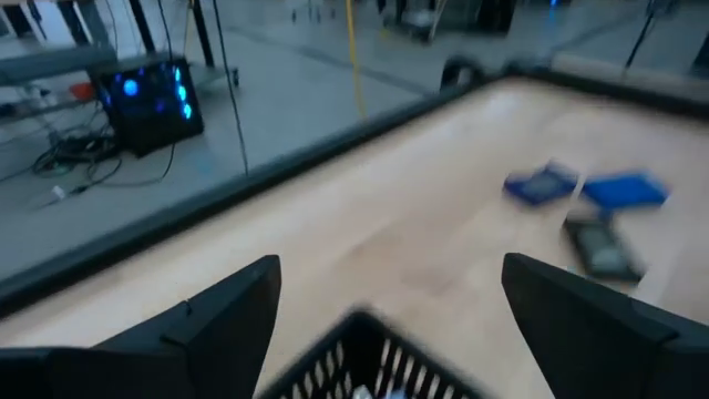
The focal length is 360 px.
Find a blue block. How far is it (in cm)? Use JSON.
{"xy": [624, 190], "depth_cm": 32.4}
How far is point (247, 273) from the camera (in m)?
0.090
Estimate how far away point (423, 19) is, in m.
4.120
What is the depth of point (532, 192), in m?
0.324
